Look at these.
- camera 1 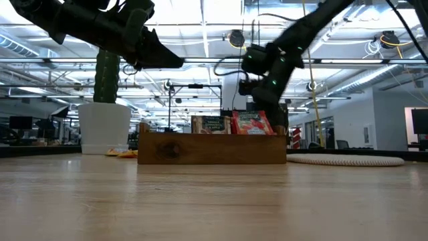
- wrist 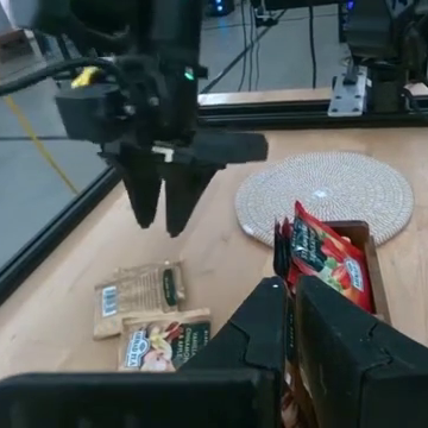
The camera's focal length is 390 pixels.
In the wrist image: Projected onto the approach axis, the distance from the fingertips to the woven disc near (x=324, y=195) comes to 12.9 inches.
